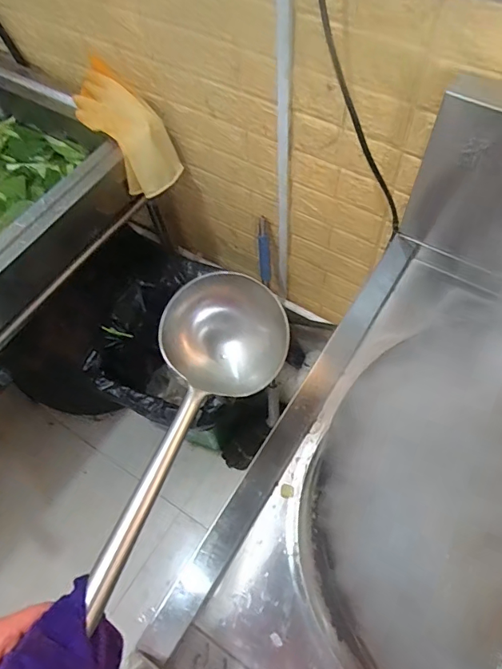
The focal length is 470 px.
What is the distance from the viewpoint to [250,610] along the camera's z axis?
555 mm

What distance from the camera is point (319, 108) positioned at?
728 mm

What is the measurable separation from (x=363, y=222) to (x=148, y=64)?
19.11 inches

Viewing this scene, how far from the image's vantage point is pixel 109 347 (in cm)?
103.9

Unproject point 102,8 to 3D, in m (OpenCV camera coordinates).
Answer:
(-0.258, -0.567, 0.812)

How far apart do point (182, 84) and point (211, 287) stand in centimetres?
54.3

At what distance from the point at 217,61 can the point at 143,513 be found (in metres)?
0.706

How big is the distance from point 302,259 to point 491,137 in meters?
0.515

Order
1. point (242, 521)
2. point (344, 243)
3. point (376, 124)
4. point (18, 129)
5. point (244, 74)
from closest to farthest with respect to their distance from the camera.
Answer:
point (242, 521) < point (376, 124) < point (244, 74) < point (344, 243) < point (18, 129)

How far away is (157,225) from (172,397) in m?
0.451

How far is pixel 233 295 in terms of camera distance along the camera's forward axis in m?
0.479

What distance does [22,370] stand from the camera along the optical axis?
1.324 meters

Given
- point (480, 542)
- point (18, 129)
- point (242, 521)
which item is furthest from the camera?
point (18, 129)

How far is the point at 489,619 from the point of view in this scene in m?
0.402

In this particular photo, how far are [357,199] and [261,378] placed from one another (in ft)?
1.624

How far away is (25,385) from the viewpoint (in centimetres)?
134.2

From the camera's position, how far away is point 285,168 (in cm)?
85.5

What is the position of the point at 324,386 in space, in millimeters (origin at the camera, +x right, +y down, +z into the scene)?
(102, 73, 651)

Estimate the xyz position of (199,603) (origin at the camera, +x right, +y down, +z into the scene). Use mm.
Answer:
(-60, 313, 543)

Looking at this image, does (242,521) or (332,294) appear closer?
(242,521)

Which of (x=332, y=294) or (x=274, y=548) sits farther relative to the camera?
(x=332, y=294)

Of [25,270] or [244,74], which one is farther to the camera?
[25,270]

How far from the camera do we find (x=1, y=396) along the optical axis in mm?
1315
